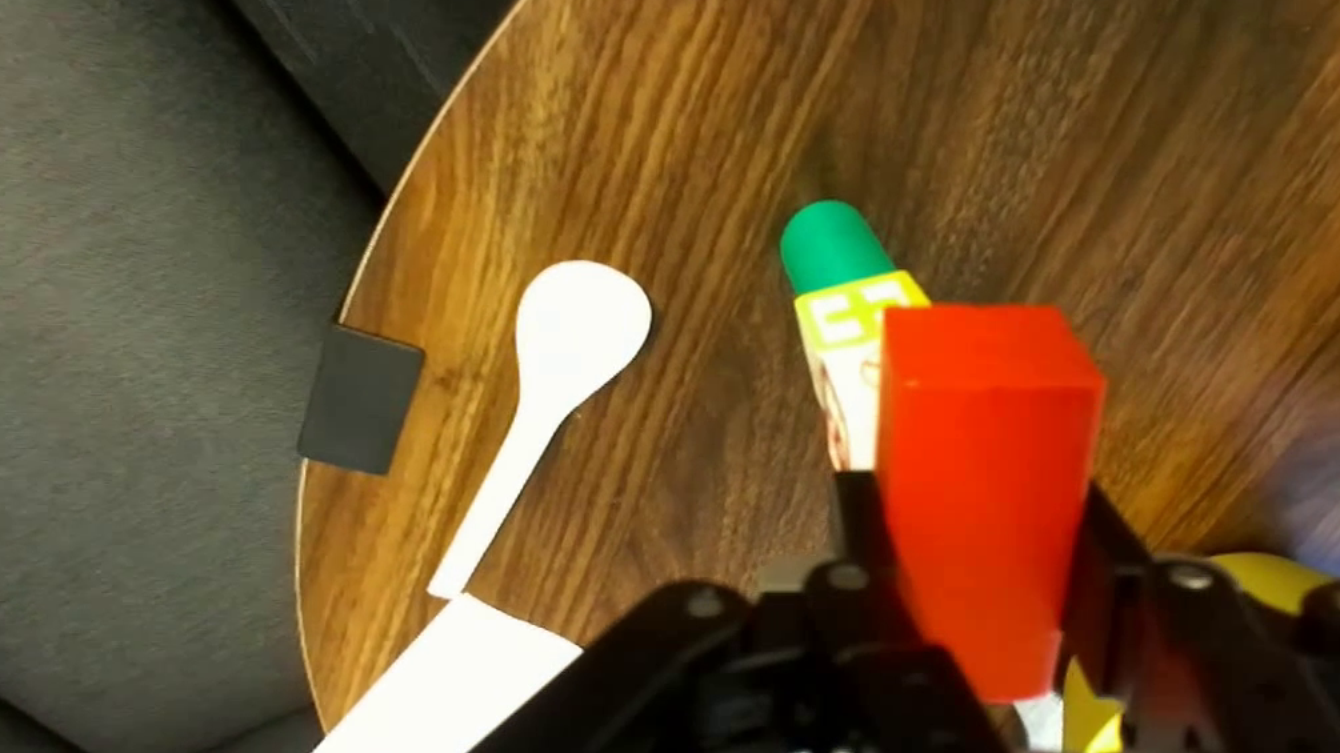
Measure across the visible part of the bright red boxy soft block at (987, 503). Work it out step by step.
Real size ~ 3.1 cm
Edges: (880, 497), (1083, 509)
Size in pixels = sqrt((1083 - 880)**2 + (509 - 497)**2) = 203 px
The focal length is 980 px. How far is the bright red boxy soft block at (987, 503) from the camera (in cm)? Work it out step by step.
Distance = focal length * real size / size in pixels = 980 * 3.1 / 203 = 15.0 cm
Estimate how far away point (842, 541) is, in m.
0.141
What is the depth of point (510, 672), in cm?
37.9
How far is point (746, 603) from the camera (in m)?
0.121
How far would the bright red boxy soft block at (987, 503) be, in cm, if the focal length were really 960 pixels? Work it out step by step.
Distance = focal length * real size / size in pixels = 960 * 3.1 / 203 = 14.7 cm
